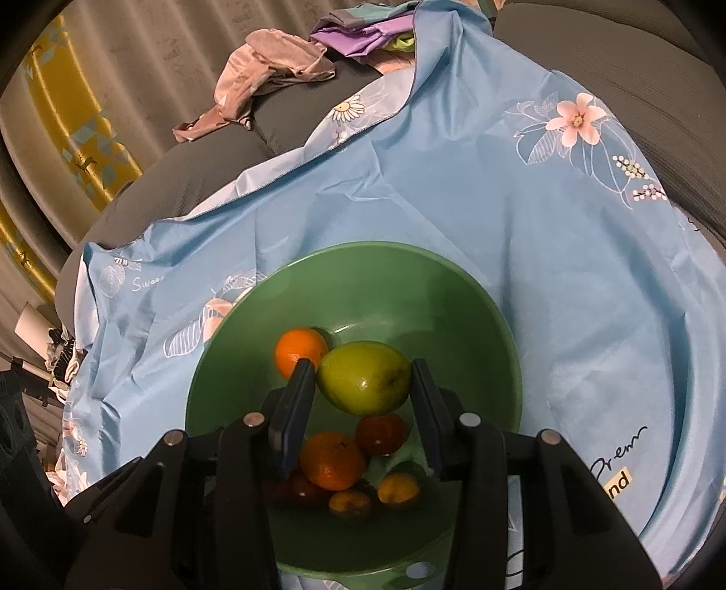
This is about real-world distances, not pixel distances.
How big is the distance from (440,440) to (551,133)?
1.534ft

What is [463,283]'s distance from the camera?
0.146 meters

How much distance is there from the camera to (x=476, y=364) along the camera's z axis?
0.165m

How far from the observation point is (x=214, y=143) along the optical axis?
0.437 meters

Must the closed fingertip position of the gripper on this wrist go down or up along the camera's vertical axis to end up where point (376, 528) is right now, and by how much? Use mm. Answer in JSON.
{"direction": "down", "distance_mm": 100}

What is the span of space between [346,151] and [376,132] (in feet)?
0.212

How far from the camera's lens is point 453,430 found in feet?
0.239

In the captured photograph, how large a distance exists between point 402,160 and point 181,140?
0.490m

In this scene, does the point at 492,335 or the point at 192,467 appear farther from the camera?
the point at 492,335

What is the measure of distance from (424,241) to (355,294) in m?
0.117

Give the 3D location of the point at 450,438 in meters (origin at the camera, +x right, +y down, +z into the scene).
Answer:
(0.025, 0.041, 0.070)

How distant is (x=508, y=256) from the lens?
0.753 ft

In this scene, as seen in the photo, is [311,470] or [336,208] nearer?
[311,470]

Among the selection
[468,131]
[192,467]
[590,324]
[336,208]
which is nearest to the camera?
[192,467]

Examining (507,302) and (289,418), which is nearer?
(289,418)

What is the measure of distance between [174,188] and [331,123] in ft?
1.110

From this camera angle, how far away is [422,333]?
206 millimetres

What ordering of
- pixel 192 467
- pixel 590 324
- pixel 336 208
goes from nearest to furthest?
1. pixel 192 467
2. pixel 590 324
3. pixel 336 208

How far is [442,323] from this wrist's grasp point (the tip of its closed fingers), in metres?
0.085

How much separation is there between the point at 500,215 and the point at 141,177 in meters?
0.720

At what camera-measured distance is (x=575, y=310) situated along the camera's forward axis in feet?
0.612

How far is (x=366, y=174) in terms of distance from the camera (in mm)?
380

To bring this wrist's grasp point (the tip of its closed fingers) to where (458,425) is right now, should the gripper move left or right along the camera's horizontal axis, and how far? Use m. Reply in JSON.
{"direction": "right", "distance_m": 0.027}

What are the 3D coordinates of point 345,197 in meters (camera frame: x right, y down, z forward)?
(-0.027, -0.137, 0.367)

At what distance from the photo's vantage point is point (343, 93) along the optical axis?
43.4 cm

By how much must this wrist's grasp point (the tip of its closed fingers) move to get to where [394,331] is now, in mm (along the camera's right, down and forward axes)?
(23, -9, 88)

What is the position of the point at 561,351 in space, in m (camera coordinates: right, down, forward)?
(0.150, 0.041, 0.171)
